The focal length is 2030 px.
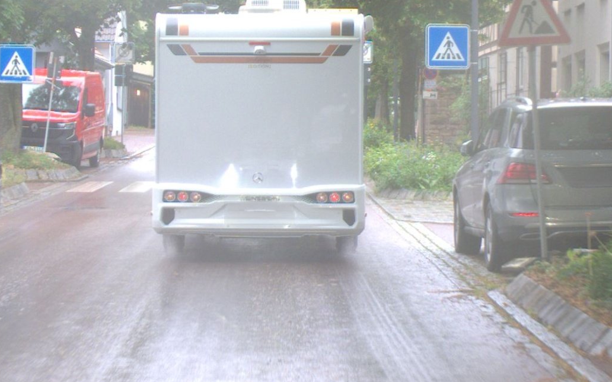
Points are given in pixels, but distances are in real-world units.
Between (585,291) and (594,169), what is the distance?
3733 millimetres

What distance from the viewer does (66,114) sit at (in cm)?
4726

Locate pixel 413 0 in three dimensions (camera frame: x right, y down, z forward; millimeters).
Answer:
(2479, -4342, 46677)

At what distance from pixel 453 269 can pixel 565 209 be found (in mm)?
1493

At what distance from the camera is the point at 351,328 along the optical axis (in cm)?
2093

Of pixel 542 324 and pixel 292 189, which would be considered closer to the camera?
pixel 542 324

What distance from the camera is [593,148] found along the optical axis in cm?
1945

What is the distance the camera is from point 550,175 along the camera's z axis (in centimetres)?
1964

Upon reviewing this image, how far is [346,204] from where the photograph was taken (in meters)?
20.8

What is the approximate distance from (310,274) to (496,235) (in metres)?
2.03

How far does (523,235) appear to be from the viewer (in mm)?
19302

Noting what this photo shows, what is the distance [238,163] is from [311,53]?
1.36m

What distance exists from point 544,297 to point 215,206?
519 cm

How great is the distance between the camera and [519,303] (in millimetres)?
17166

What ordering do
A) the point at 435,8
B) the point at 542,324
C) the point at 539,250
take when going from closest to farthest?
the point at 542,324, the point at 539,250, the point at 435,8

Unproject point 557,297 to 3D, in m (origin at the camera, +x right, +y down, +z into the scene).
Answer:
(1.97, 0.83, 15.96)

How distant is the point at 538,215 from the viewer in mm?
19575

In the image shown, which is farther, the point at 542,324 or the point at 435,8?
the point at 435,8

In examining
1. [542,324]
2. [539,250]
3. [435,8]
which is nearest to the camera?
[542,324]

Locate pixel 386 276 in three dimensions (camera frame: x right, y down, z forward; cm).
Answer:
(83, 87, 2089)

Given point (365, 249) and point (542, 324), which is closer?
point (542, 324)

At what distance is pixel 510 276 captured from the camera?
19810 mm

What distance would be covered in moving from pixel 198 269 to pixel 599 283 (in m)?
5.39
